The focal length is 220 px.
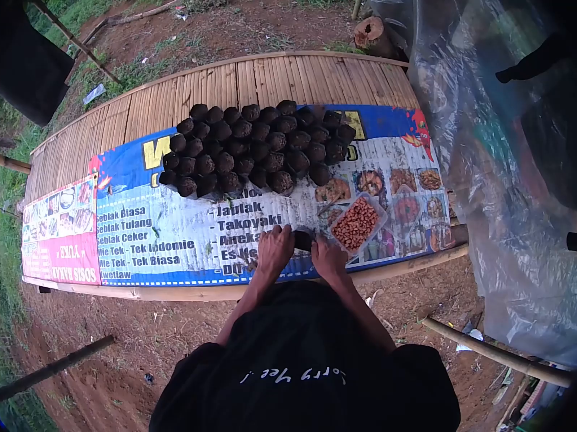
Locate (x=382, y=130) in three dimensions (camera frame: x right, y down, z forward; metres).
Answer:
(0.340, -0.306, 0.704)

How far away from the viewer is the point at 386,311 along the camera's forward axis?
1.402m

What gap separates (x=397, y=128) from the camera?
70.9 cm

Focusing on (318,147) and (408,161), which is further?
(408,161)

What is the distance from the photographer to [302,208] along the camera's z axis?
2.165 feet

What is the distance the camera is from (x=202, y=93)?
2.301 feet

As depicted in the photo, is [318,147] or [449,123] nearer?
[318,147]

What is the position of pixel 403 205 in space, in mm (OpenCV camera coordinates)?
(390, -36, 677)

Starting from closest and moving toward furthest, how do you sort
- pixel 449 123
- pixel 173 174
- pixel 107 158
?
pixel 173 174 < pixel 107 158 < pixel 449 123

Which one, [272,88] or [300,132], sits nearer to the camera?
[300,132]

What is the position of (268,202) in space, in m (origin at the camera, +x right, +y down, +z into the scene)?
(-0.059, -0.041, 0.660)

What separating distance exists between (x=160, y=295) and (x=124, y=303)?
125.9 centimetres

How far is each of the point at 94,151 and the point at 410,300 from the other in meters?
2.152

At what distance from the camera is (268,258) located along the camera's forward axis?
50.8 cm

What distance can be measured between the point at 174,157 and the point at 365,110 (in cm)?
68.0

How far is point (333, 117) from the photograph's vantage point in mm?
644

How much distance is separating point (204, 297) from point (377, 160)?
716mm

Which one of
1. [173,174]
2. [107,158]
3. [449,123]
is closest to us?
[173,174]

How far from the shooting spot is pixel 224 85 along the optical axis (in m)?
0.706

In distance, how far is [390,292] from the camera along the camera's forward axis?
1.421 metres

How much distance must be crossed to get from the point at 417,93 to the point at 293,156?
0.715m

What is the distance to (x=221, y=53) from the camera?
178.4 cm

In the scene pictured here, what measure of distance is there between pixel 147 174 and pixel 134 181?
0.203 ft
